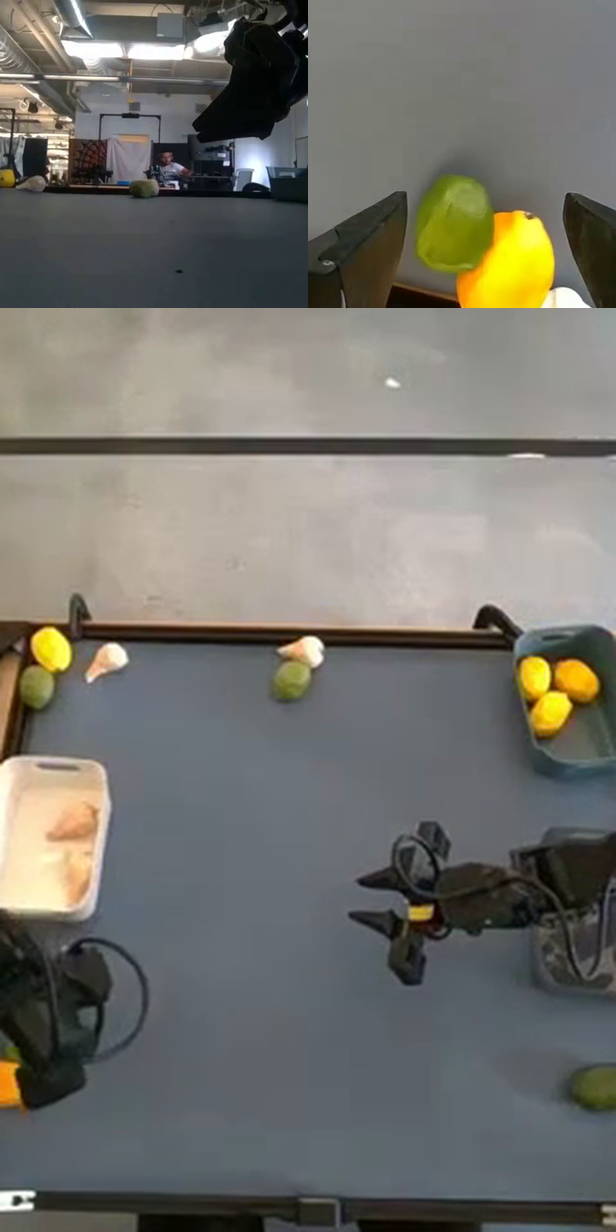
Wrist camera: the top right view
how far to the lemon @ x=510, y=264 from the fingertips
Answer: 7.8 centimeters
